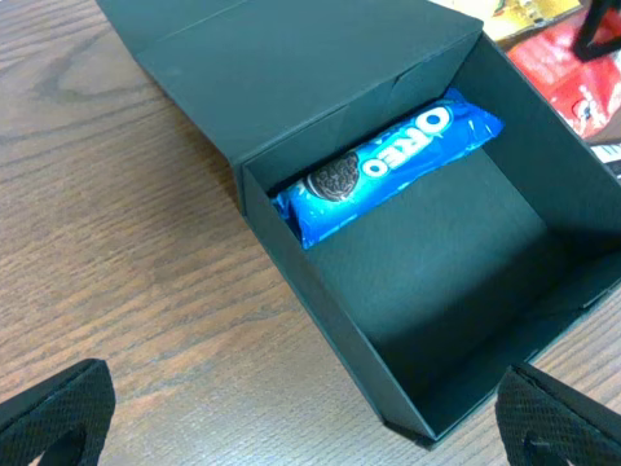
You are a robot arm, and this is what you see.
[INFO] the spot at pixel (449, 344) depth estimate (inches): 12
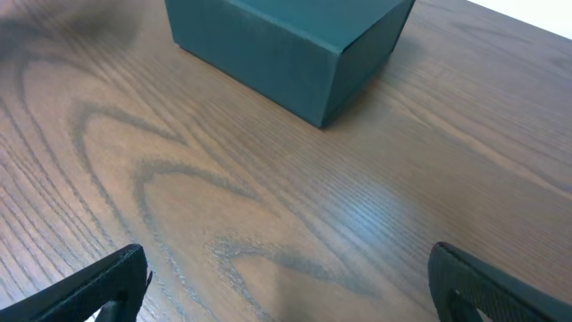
[INFO] the spot at pixel (236, 211) depth estimate (inches): 9
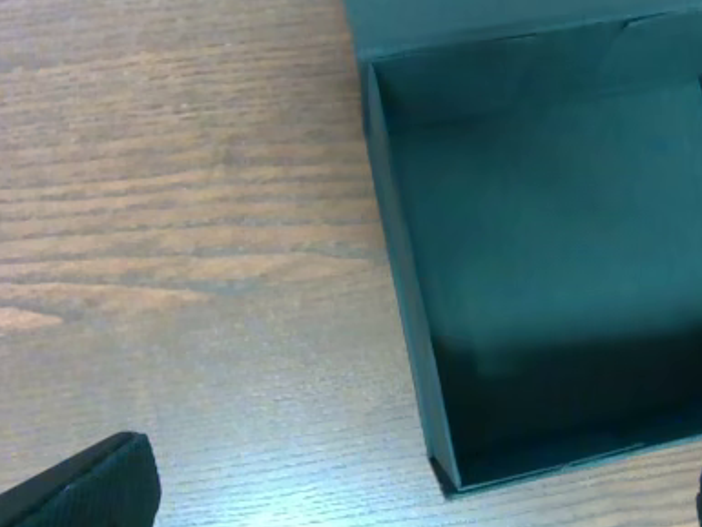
[INFO] the spot at pixel (79, 183) depth estimate (inches): 13
